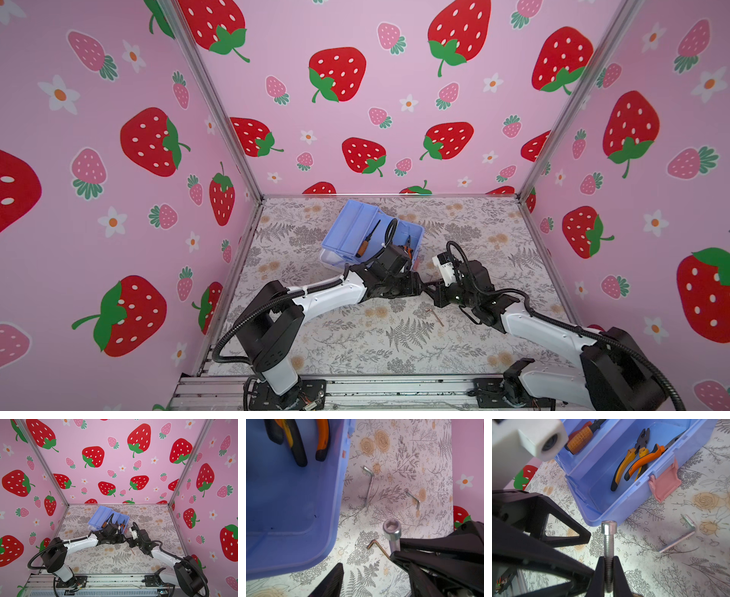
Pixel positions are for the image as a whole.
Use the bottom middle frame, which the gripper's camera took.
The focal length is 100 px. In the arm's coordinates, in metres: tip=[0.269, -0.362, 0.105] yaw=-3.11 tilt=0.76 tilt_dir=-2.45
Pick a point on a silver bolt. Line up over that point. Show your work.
Silver bolt: pixel (392, 530)
Going straight down, the gripper lands at: (340, 541)
Offset right in the image: about 0.002 m
Offset up in the image: about 0.036 m
Image right, in the arm's axes = (cos(yaw), sin(yaw)) = (cos(-3.11), sin(-3.11)) = (-1.000, -0.032)
Image up, in the arm's axes = (-sin(yaw), cos(yaw)) = (0.032, -1.000)
Move = offset right * image right + offset up * image up = 0.002 * (-1.000, -0.032) + 0.036 * (0.032, -1.000) = (-0.001, -0.036) m
Goal = tip + move = (0.269, -0.362) + (-0.001, -0.036) = (0.268, -0.398) m
Distance to move = sqrt((-0.001)^2 + (-0.036)^2) = 0.036 m
Lined up already (within 0.02 m)? 0.036 >= 0.02, so no
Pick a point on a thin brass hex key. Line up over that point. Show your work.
Thin brass hex key: pixel (382, 549)
Going straight down, the gripper lands at: (340, 541)
Offset right in the image: about 0.087 m
Offset up in the image: about -0.034 m
Image right, in the arm's axes = (cos(yaw), sin(yaw)) = (cos(-3.11), sin(-3.11)) = (-1.000, -0.032)
Image up, in the arm's axes = (-sin(yaw), cos(yaw)) = (0.032, -1.000)
Move = offset right * image right + offset up * image up = 0.087 * (-1.000, -0.032) + (-0.034) * (0.032, -1.000) = (-0.088, 0.031) m
Goal = tip + move = (0.269, -0.362) + (-0.088, 0.031) = (0.181, -0.331) m
Distance to move = sqrt((-0.088)^2 + 0.031^2) = 0.093 m
Lined up already (within 0.02 m)? 0.093 >= 0.02, so no
